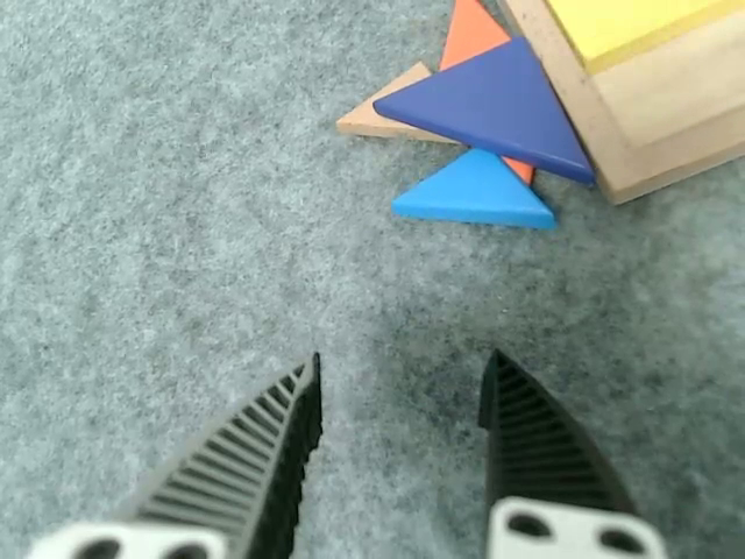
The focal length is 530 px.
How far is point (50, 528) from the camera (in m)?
0.164
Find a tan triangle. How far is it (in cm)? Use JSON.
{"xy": [361, 121], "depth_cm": 16.1}
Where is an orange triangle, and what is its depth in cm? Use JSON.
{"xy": [474, 34], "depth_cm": 15.6}
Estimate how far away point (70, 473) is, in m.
0.167
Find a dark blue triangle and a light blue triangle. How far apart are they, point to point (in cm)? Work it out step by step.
Dark blue triangle: at (495, 104), depth ≈ 14.3 cm
Light blue triangle: at (477, 189), depth ≈ 14.2 cm
Difference across the image ≈ 2.3 cm
Depth difference = 14.3 - 14.2 = 0.1 cm
Distance = sqrt(difference across the image^2 + depth difference^2) = sqrt(2.3^2 + 0.1^2) = 2.3 cm
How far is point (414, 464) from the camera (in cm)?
13.7
